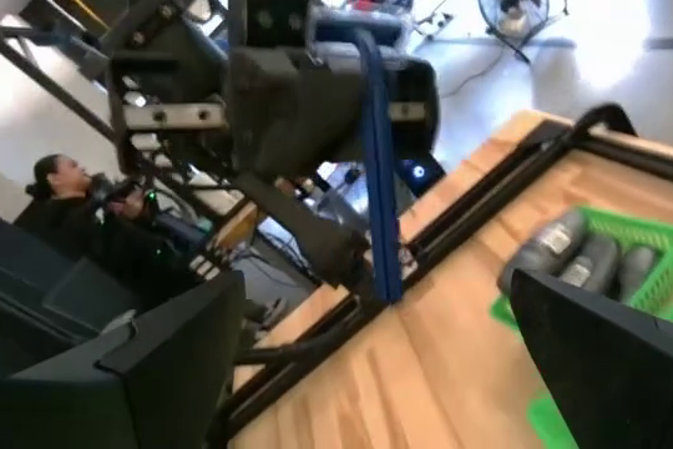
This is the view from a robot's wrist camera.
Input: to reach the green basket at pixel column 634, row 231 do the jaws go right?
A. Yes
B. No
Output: A. Yes
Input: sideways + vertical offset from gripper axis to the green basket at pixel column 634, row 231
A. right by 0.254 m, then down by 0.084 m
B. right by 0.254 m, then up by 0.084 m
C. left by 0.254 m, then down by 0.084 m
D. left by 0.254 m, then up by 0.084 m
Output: A. right by 0.254 m, then down by 0.084 m
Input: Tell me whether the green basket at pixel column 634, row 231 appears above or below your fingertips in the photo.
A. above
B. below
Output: A. above
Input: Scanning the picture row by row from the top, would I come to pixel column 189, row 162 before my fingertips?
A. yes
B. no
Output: A. yes
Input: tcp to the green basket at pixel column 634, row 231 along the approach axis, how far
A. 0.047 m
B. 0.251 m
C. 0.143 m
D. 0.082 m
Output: B. 0.251 m
